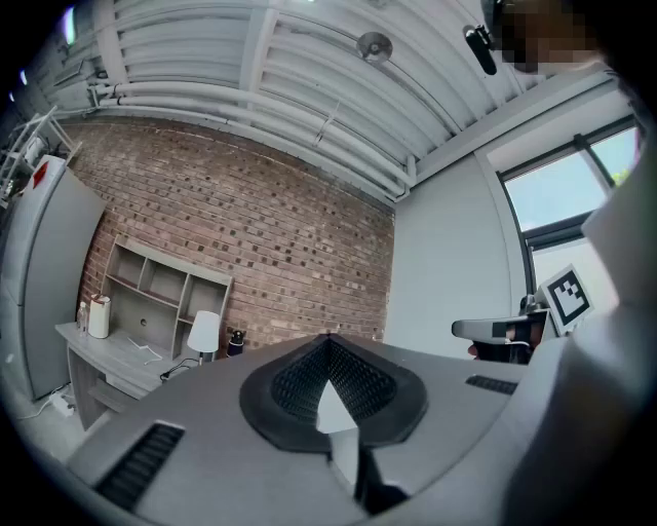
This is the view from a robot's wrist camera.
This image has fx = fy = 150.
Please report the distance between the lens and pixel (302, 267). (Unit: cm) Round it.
about 117 cm
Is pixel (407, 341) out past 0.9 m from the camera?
yes
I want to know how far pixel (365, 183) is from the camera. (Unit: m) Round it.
about 1.45 m
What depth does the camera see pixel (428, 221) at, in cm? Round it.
about 136 cm
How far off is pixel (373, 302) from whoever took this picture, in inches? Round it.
about 55 in
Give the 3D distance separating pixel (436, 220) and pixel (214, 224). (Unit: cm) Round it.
about 188 cm
